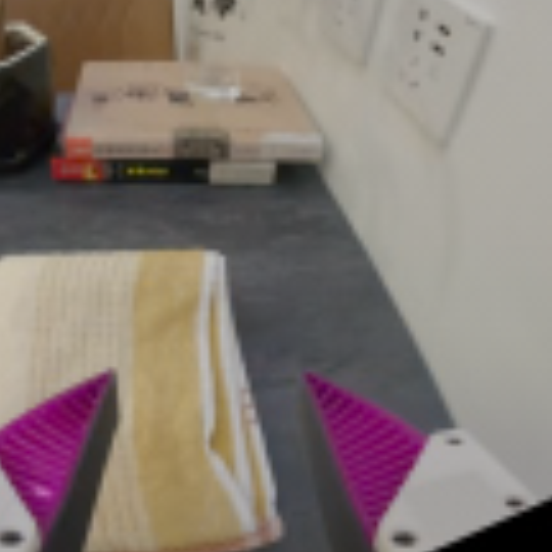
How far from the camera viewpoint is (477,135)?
0.245 meters

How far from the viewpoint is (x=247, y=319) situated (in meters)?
0.322

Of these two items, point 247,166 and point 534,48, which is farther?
point 247,166

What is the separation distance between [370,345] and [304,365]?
0.055 meters

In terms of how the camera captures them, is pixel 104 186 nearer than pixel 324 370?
No

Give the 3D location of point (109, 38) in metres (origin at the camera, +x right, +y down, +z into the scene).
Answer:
(-0.338, -0.493, 0.792)

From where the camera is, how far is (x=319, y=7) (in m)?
0.384

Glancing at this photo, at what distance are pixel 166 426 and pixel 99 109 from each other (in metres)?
0.299

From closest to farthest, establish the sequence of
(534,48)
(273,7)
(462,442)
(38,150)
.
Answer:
(462,442) → (534,48) → (38,150) → (273,7)

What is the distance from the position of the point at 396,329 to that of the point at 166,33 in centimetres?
82.2

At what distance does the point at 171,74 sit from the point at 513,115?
36.5cm

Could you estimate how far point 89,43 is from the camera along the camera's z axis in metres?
0.778

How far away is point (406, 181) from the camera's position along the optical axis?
323mm

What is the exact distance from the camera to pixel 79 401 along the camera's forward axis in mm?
124

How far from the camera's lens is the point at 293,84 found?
0.477 metres

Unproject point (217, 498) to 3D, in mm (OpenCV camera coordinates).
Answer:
(-23, 106, 191)

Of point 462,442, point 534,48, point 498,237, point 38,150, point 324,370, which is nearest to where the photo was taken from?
point 462,442

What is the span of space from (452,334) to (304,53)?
328 millimetres

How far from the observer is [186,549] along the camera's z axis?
174 mm

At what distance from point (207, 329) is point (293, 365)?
2.90 inches

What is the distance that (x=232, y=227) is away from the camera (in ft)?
1.242

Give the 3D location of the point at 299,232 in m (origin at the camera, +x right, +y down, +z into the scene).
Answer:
(0.021, -0.037, 0.390)
